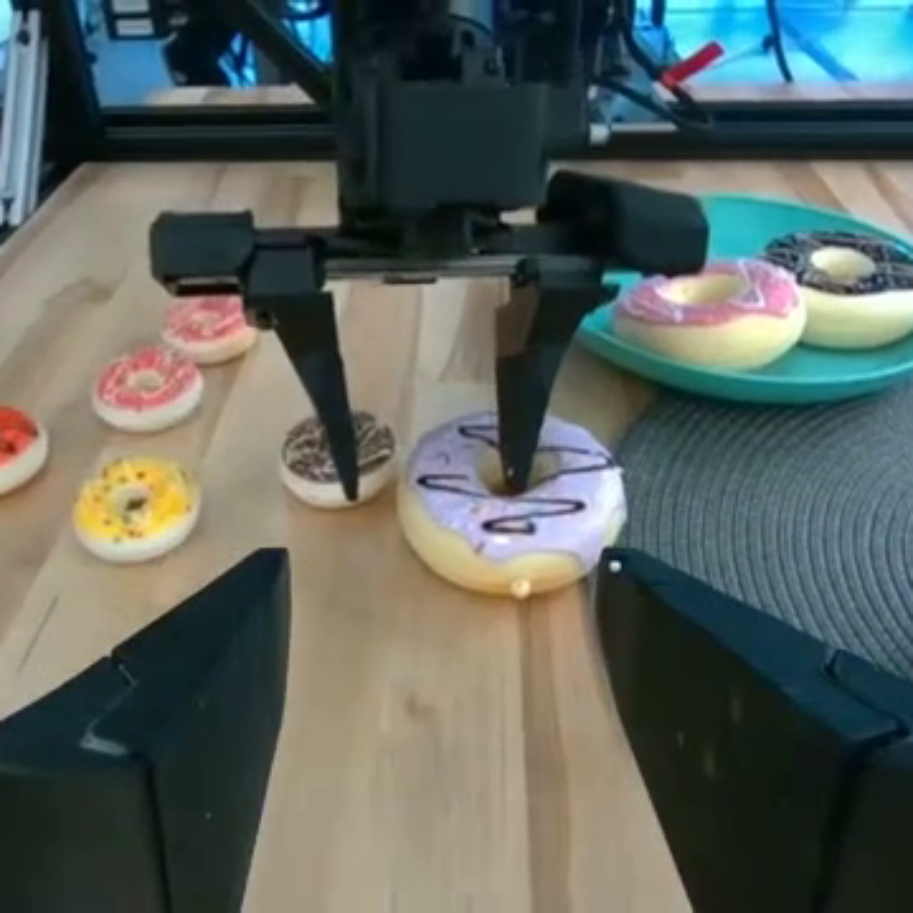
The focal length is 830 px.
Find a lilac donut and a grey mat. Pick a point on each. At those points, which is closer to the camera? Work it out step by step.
Lilac donut: pixel (513, 508), depth ~ 28.5 cm
Grey mat: pixel (845, 508), depth ~ 31.8 cm
Comparison: 28.5 < 31.8
Closer to the camera: lilac donut
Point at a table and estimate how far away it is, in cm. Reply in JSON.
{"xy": [336, 711], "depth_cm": 25.9}
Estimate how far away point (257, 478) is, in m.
0.345
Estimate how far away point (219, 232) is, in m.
0.263
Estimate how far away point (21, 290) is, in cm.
47.9
